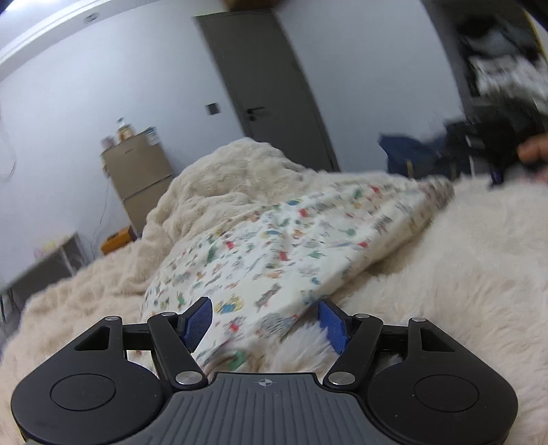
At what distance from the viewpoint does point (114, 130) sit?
1.558 metres

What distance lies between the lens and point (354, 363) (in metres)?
0.068

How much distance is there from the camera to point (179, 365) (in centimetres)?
6.6

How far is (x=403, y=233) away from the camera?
0.202m

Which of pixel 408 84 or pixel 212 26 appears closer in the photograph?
pixel 408 84

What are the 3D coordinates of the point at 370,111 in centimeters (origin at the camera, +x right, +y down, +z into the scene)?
(81.2, -102.6, 171.6)

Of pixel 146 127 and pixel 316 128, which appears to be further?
pixel 316 128

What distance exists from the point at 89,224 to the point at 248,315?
6.467 ft

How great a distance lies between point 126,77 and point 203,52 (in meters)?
0.666

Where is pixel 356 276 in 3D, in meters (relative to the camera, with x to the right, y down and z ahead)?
(0.067, 0.026, 0.185)

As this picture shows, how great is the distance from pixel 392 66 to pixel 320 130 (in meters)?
1.009

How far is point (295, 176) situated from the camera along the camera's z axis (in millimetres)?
641

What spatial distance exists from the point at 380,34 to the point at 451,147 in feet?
5.790

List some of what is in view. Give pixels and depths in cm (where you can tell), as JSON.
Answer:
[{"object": "fluffy cream blanket", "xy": [462, 274]}, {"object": "grey door", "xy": [271, 86], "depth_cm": 196.4}, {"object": "printed pyjama trousers", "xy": [288, 253]}, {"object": "small fridge", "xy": [137, 178], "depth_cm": 138.6}]

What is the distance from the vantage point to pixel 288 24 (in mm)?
1787

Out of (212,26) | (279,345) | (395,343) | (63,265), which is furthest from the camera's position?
(212,26)

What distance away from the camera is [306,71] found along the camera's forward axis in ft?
6.620

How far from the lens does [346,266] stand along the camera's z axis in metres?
0.179
